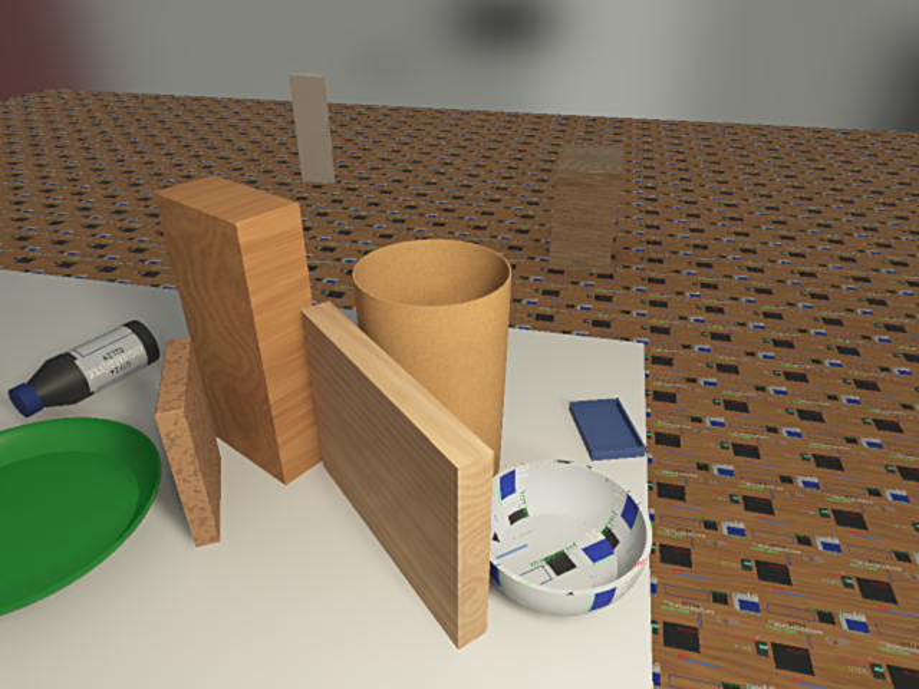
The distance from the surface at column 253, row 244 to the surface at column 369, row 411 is 5 inches.
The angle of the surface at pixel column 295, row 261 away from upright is 0 deg.
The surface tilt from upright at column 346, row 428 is 0 deg.
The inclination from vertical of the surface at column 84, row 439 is 52 deg.
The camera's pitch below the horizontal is 32 deg.
